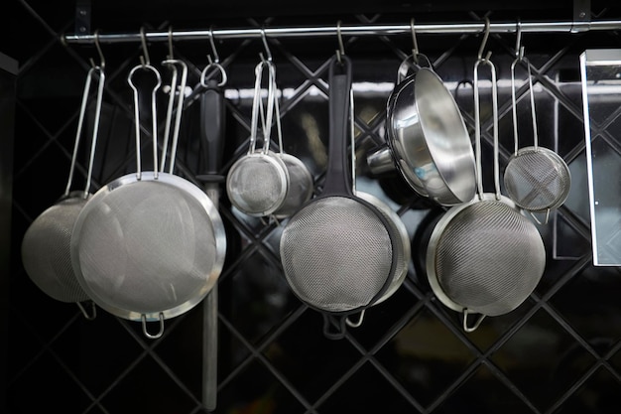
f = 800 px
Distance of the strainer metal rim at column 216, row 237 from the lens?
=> Its depth is about 40.3 inches.
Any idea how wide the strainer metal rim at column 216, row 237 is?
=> Maybe 7.9 inches.
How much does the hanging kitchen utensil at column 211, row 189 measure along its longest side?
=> 19.9 inches or so.
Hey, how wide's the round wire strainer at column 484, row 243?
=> About 5.6 inches, judging by the image.
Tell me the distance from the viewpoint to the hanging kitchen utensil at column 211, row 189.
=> Estimated at 42.2 inches.
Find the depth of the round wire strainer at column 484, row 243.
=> Depth: 39.6 inches.
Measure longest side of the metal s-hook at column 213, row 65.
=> Somewhere around 3.2 inches.
